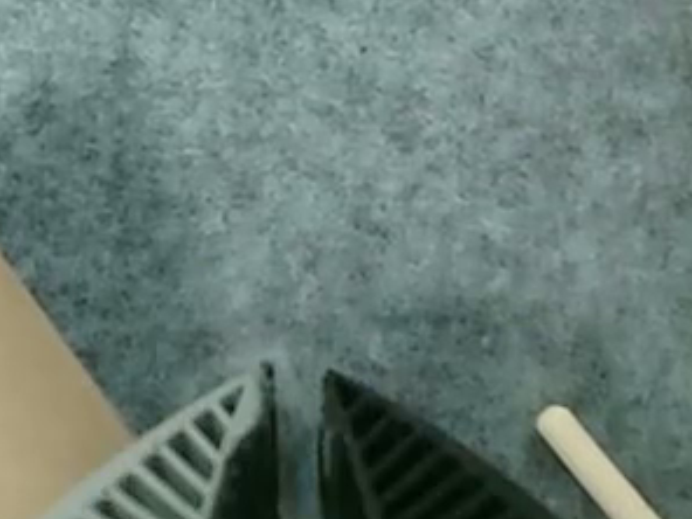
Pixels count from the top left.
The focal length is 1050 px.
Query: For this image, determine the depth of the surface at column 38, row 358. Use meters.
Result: 0.122 meters
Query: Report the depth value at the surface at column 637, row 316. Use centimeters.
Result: 16.6 centimeters
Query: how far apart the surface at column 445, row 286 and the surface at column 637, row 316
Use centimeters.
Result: 3.1 centimeters
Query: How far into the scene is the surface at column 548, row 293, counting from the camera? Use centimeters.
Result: 16.6 centimeters
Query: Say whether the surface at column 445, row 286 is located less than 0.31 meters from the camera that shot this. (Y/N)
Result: Y
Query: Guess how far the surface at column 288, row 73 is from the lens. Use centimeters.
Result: 16.9 centimeters
